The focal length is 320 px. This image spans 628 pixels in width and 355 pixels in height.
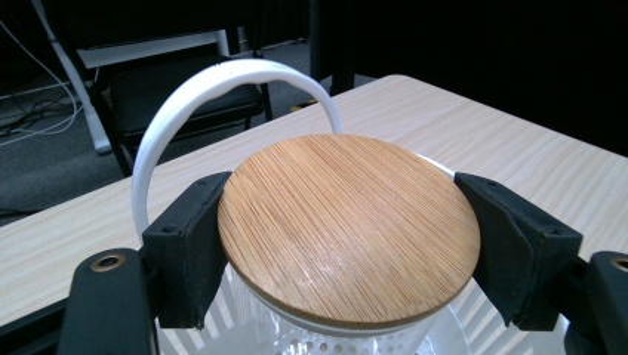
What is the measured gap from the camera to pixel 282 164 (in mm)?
84

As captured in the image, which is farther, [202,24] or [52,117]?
[52,117]

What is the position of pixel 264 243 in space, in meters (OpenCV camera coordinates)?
(-0.010, 0.013, 0.065)

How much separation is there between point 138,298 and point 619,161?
43.3 cm

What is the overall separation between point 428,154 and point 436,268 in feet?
0.95

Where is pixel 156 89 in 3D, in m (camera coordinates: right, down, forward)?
(-0.450, -0.253, 0.913)

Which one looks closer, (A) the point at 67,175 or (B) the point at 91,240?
(B) the point at 91,240

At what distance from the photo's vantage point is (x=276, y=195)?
0.07 metres

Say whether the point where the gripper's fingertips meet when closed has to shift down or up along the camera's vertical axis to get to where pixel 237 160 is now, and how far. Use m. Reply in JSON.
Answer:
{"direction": "up", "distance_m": 0.025}

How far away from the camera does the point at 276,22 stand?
7.688ft

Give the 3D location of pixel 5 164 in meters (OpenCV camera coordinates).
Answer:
(-1.271, -0.053, 1.314)

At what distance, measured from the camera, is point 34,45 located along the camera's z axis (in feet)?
5.36

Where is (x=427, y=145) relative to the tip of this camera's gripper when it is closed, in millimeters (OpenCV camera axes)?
(112, -42, 232)

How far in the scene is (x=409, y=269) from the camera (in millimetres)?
61

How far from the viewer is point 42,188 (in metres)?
1.20

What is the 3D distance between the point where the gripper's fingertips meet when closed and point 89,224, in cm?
24.3

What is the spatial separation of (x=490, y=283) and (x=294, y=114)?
0.35 meters

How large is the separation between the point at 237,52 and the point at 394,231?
2445 millimetres

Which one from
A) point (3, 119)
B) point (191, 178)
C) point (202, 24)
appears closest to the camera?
point (191, 178)

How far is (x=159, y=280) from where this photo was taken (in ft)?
0.20

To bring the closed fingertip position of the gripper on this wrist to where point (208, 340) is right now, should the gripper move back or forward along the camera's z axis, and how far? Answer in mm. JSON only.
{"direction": "forward", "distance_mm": 66}

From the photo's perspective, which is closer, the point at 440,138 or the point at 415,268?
the point at 415,268

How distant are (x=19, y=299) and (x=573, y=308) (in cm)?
28.8

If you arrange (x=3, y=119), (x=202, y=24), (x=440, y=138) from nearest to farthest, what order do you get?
(x=440, y=138) < (x=202, y=24) < (x=3, y=119)

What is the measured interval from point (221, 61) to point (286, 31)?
1.54m

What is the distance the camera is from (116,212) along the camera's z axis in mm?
270

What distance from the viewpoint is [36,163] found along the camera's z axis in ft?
4.33
